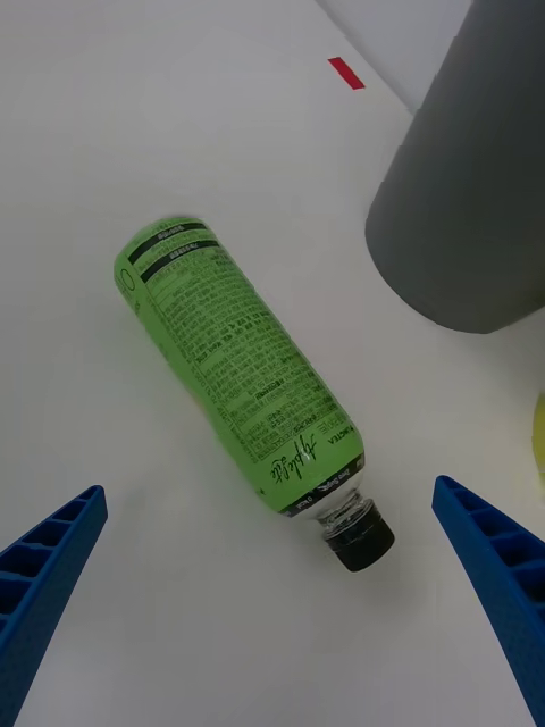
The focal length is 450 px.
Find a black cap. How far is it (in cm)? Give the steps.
Position in the image: (361, 545)
Endpoints: (339, 557), (386, 523)
Size in pixels = √((386 - 339)² + (557 - 523)²) = 58 px
Physical size ≈ 2.9 cm
Distance = focal length × physical size / size in pixels = 450 × 2.9 / 58 = 22.5 cm
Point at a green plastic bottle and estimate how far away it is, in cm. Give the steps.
Position in the image: (239, 375)
Endpoints: (141, 231), (377, 559)
Size in pixels = √((377 - 141)² + (559 - 231)²) = 404 px
Physical size ≈ 20.2 cm
Distance = focal length × physical size / size in pixels = 450 × 20.2 / 404 = 22.5 cm
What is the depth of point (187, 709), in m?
0.204
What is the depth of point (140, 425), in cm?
25.2
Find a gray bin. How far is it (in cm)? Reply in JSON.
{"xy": [478, 206], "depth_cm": 25.4}
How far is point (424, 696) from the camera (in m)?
0.233
